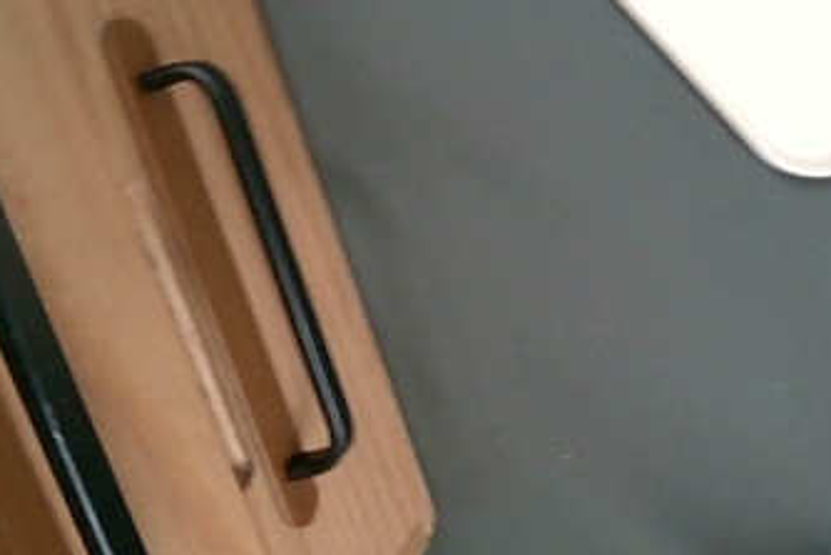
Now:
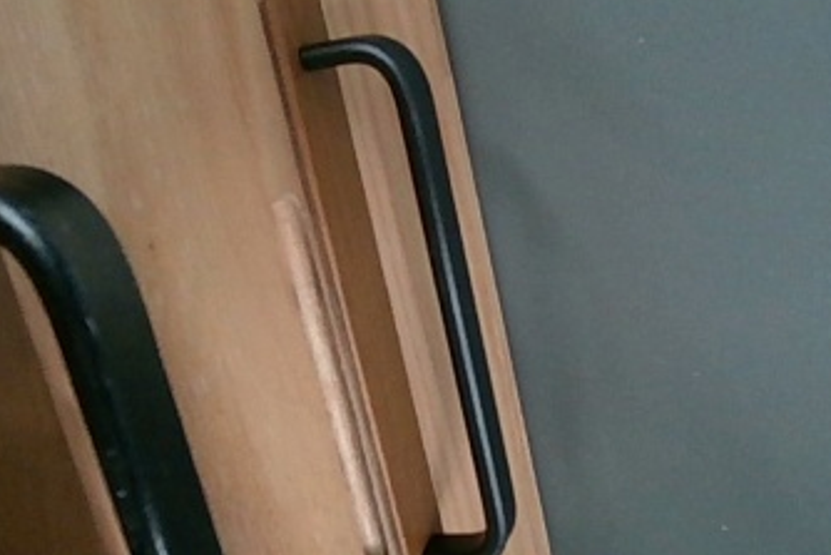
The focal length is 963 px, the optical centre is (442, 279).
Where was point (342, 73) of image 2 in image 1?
[175, 94]
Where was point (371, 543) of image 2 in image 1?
[239, 459]
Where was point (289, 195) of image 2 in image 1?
[138, 181]
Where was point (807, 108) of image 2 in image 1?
[564, 93]
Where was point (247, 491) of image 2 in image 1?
[114, 384]
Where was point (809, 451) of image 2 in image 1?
[621, 376]
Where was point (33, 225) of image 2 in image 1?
out of view
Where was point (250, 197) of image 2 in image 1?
[102, 178]
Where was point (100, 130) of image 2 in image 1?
out of view
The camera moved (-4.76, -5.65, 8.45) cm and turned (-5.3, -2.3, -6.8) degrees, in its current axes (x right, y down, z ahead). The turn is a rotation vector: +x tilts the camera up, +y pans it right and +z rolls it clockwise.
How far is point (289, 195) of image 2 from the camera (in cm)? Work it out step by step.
Match in image 1: (138, 181)
Lens distortion: small
With the camera's turn undone = (138, 181) rotated by (5.3, 2.3, 6.8) degrees = (195, 58)
Shift in y = 58 - 195 = -137 px
Pixels from centre = 58 - 279 = -221 px
Depth = (focal length * move down - pixels from centre * move ahead) / shift = (963 * (-5.65) - (-221) * 8.45) / (-137) = (-5440.95 - (-1867.45)) / (-137) = -3573.5 / (-137) = 26.1 cm
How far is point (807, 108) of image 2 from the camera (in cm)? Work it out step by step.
Match in image 1: (564, 93)
Lens distortion: small
With the camera's turn undone = (564, 93) rotated by (5.3, 2.3, 6.8) degrees = (634, 16)
Shift in x = 634 - 807 = -173 px
Pixels from centre = 634 - 442 = 192 px
Depth = (focal length * move right - pixels from centre * move ahead) / shift = (963 * (-4.76) - 192 * 8.45) / (-173) = (-4583.88 - 1622.4) / (-173) = -6206.28 / (-173) = 35.9 cm
